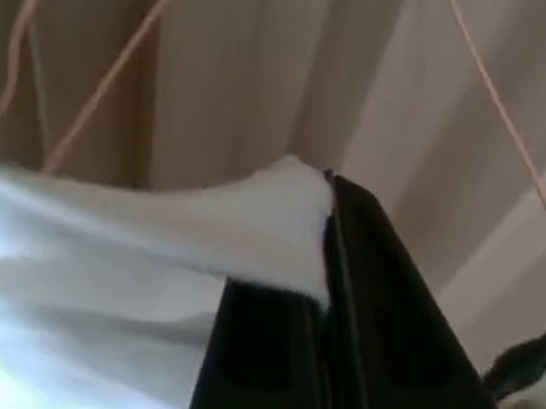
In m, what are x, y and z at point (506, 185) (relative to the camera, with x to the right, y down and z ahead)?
(0.257, -0.020, 0.699)

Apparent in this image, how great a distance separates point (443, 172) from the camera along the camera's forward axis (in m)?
0.77

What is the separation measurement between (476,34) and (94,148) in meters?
0.55

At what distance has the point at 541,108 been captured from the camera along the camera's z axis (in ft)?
2.05

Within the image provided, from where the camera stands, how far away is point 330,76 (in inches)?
27.42

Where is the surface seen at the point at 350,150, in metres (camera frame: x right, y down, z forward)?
(0.085, -0.060, 0.706)

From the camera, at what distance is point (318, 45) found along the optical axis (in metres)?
0.70

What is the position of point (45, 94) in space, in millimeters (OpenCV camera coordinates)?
(-296, -144, 822)

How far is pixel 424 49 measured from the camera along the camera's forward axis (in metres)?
0.60

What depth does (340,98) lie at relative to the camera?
2.247 feet

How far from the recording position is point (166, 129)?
2.354 feet

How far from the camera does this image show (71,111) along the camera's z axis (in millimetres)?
850

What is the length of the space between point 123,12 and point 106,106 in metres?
0.16

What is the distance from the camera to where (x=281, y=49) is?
70.9 cm

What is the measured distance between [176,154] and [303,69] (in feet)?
0.60

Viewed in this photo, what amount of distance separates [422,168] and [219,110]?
26.1 cm
